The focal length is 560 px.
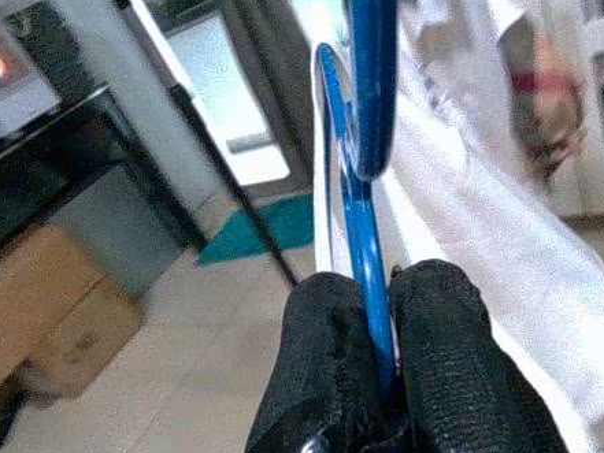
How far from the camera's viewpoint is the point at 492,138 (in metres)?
0.530

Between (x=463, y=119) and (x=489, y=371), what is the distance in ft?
1.728

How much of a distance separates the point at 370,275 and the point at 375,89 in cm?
2.9

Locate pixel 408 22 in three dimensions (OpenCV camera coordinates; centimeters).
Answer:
(10.5, -19.9, 54.0)

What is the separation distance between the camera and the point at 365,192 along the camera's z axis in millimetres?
88

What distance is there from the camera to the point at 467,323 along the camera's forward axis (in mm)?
72

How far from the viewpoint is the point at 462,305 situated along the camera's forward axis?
0.076 m

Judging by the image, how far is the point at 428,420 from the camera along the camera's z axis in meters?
0.059

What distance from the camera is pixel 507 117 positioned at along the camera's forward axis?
0.499 m

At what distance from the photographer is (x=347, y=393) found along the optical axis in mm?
64

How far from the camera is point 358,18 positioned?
6.2cm

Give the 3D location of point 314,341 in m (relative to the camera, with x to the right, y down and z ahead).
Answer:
(0.002, 0.015, 0.073)

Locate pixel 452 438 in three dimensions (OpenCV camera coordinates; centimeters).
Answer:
(1.6, 2.2, 5.6)

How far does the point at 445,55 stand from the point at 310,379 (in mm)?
508

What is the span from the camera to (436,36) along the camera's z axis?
20.24 inches
